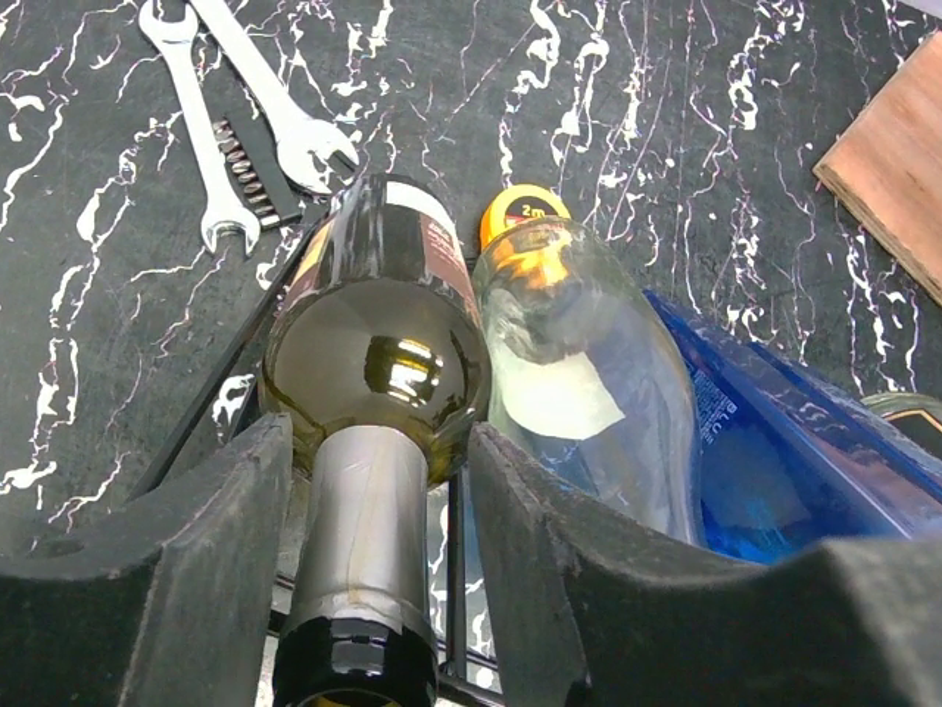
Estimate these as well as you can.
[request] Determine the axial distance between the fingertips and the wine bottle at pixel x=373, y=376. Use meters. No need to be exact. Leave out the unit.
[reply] 0.02
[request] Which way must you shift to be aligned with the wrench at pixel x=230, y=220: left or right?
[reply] left
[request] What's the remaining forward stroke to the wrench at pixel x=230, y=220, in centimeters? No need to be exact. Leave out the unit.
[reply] 21
